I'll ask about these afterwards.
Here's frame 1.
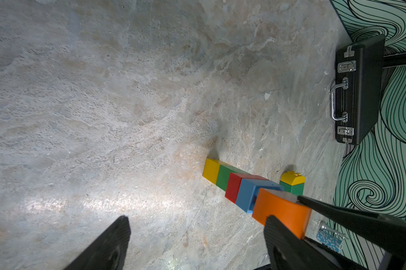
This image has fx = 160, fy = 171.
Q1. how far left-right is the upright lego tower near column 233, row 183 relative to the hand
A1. 47 mm right

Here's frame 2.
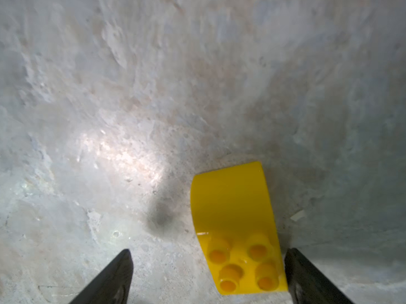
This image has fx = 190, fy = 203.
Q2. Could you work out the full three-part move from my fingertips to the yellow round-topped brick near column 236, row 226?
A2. 12 mm right, 30 mm up and 8 mm back

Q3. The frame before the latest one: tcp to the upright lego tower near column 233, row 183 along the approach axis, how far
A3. 94 mm

